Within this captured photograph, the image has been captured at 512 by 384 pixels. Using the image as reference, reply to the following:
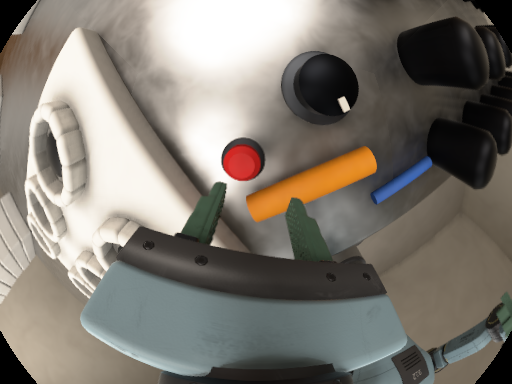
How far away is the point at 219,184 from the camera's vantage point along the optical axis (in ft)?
0.452

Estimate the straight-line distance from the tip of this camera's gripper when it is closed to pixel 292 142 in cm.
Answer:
8.9

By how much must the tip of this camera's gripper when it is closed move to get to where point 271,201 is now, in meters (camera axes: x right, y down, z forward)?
(0.016, 0.004, 0.041)

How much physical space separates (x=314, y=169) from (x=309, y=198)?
0.033 m

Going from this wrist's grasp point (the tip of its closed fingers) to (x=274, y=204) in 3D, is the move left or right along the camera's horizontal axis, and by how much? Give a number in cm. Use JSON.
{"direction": "right", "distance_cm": 1.9}

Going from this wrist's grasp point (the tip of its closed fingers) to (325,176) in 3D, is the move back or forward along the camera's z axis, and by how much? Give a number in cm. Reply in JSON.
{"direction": "forward", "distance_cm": 2.8}

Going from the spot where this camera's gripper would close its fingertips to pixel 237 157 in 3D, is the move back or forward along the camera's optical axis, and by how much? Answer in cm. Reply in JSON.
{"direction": "forward", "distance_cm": 2.5}

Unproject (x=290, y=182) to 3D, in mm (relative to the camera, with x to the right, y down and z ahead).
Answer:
(39, -11, 193)

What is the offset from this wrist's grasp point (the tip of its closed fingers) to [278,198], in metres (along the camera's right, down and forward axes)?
(0.024, 0.000, 0.040)

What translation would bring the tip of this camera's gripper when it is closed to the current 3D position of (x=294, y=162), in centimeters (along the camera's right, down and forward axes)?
(4.6, -4.3, 5.5)

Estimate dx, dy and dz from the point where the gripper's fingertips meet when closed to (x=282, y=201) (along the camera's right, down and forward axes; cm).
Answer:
(2.8, 0.4, 3.9)

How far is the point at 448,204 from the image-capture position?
1226 mm

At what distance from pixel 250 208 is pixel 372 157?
155 mm

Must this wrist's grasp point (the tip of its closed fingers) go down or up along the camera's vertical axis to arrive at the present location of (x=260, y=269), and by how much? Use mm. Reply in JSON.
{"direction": "down", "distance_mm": 21}

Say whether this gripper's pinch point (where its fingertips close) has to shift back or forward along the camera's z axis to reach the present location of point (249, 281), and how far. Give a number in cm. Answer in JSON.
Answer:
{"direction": "back", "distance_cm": 10.0}

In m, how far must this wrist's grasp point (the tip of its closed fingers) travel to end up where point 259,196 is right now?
0.048

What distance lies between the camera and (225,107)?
0.179m

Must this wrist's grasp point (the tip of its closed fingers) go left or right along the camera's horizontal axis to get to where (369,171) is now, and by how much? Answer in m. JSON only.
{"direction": "right", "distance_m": 0.131}

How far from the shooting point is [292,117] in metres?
0.184

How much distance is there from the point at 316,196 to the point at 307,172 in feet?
0.095
